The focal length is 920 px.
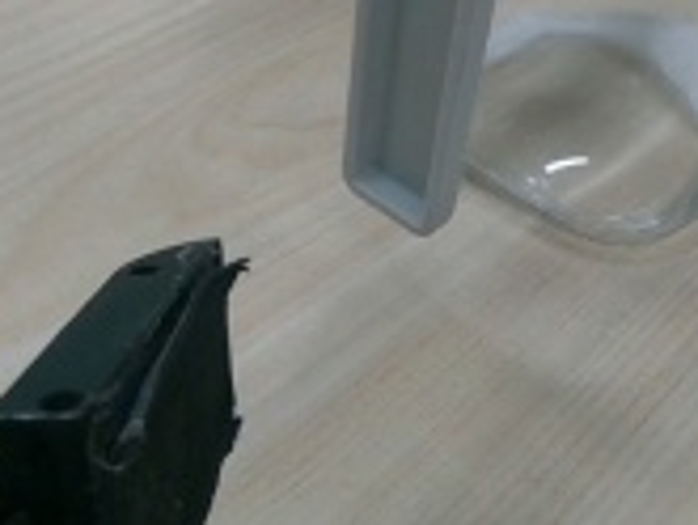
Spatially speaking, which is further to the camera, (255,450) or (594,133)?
(594,133)

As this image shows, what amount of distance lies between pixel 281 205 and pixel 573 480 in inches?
3.29

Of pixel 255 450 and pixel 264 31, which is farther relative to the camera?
pixel 264 31

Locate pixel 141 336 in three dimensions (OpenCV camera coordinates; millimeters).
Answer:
(-18, 6, 81)

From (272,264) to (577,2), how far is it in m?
0.129

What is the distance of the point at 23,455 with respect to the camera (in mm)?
71

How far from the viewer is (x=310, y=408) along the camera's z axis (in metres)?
0.163

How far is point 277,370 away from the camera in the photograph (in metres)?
0.168

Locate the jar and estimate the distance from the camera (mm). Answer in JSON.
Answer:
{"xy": [619, 107], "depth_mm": 222}

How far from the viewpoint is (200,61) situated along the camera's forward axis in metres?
0.231

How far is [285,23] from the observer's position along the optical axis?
244 mm

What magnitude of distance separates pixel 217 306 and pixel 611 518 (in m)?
0.085

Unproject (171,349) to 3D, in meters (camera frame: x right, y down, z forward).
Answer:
(-0.015, 0.008, 0.083)

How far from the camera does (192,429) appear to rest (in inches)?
3.49

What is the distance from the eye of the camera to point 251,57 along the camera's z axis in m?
0.233

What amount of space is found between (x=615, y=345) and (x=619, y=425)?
0.018 m

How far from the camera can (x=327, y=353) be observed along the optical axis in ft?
0.560

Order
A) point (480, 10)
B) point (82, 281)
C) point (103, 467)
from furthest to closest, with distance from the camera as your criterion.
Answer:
1. point (82, 281)
2. point (480, 10)
3. point (103, 467)
